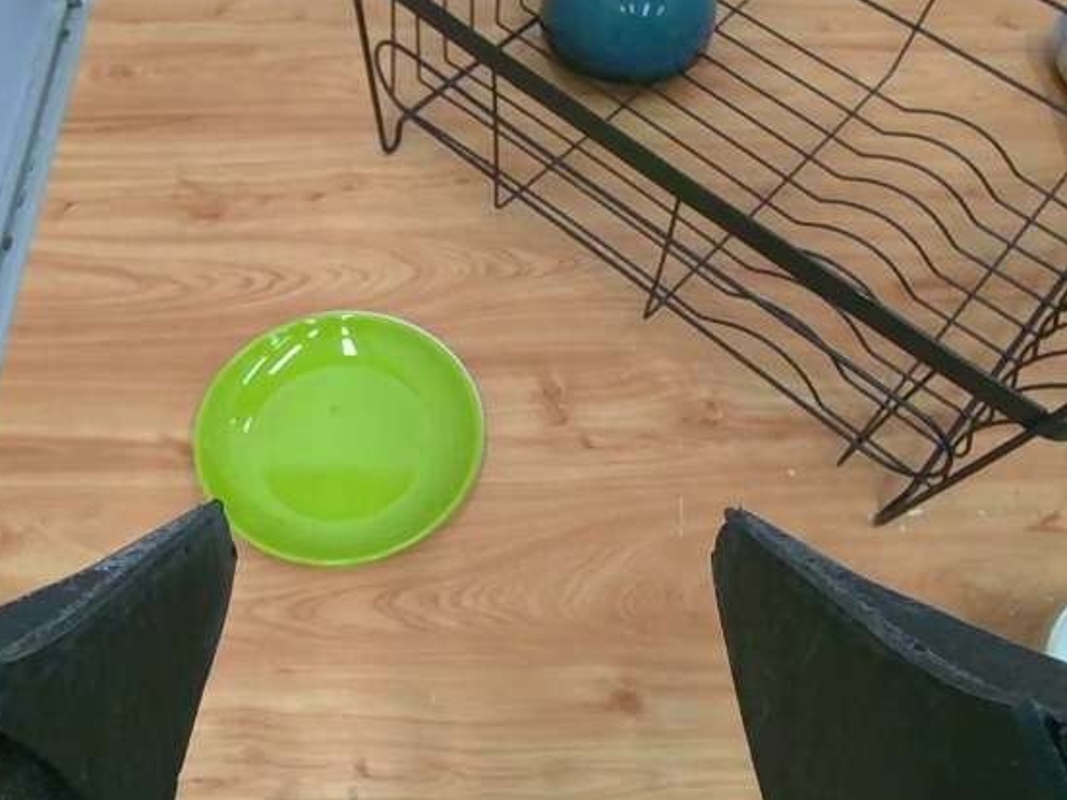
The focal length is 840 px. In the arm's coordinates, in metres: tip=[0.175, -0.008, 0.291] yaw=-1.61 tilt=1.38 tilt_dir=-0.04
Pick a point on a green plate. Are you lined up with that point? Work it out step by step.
Green plate: at (337, 431)
Where the gripper would land if lowered vertically: (464, 738)
Error right in the picture ~ -0.073 m
Error up in the picture ~ 0.158 m
Picture right, in the arm's axes = (cos(yaw), sin(yaw)) = (cos(-1.61), sin(-1.61)) = (-0.039, -0.999)
Picture up, in the arm's axes = (-sin(yaw), cos(yaw)) = (0.999, -0.039)
Move = error right * picture right + error up * picture up = -0.073 * (-0.039, -0.999) + 0.158 * (0.999, -0.039) = (0.161, 0.067) m
Goal = tip + move = (0.175, -0.008) + (0.161, 0.067) = (0.336, 0.059) m
Length of the move = sqrt(0.161**2 + 0.067**2) = 0.174 m
Lined up (within 0.02 m)? 0.174 >= 0.02, so no
